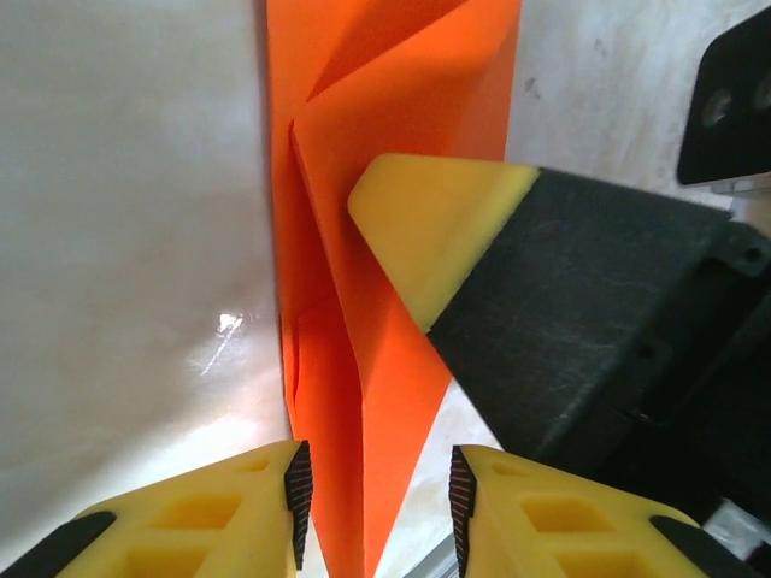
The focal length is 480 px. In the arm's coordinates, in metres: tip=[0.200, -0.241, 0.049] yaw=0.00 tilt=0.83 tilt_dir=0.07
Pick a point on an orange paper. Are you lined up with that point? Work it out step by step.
Orange paper: at (376, 77)
Going straight down, the gripper lands at: (271, 392)
Error right in the image ≈ 0.034 m
Error up in the image ≈ 0.072 m
Image right, in the arm's axes = (cos(yaw), sin(yaw)) = (cos(0.00), sin(0.00)) = (1.000, 0.000)
Image up, in the arm's axes = (-sin(yaw), cos(yaw)) = (0.000, 1.000)
Move = error right * image right + error up * image up = 0.034 * (1.000, 0.000) + 0.072 * (0.000, 1.000) = (0.034, 0.072) m
New position = tip + move = (0.200, -0.241) + (0.034, 0.072) = (0.234, -0.169) m
Length of the move = sqrt(0.034^2 + 0.072^2) = 0.080 m
Lined up (within 0.02 m)? 0.080 >= 0.02, so no
